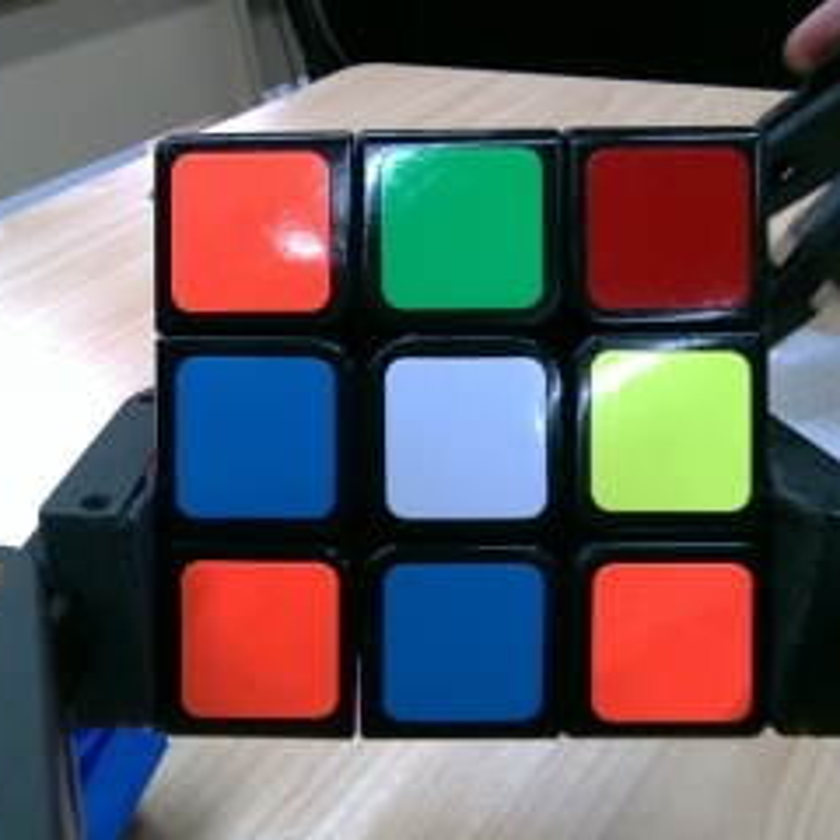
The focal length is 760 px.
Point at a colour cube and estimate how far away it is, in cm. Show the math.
Position in the image: (463, 523)
Endpoints: (160, 437), (766, 430)
Size in pixels = √((766 − 160)² + (437 − 430)²) = 606 px
Actual size ≈ 6.1 cm
Depth = focal length × actual size ÷ size in pixels = 760 × 6.1 ÷ 606 = 7.7 cm
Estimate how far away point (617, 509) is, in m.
0.076
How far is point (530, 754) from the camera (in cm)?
15.8
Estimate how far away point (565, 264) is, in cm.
7.5
